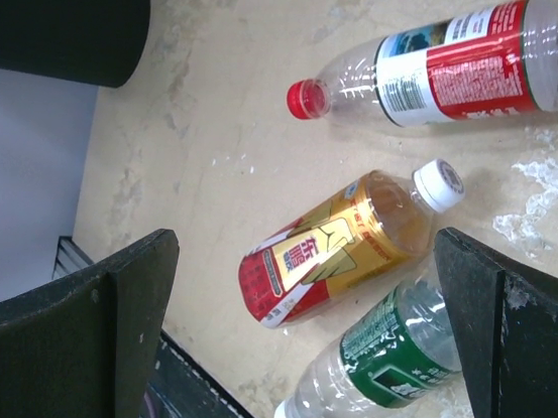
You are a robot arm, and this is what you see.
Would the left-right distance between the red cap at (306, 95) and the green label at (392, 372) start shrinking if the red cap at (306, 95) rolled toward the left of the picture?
no
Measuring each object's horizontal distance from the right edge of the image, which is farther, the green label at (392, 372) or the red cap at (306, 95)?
the red cap
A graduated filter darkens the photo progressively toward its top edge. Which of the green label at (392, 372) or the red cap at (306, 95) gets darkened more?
the red cap
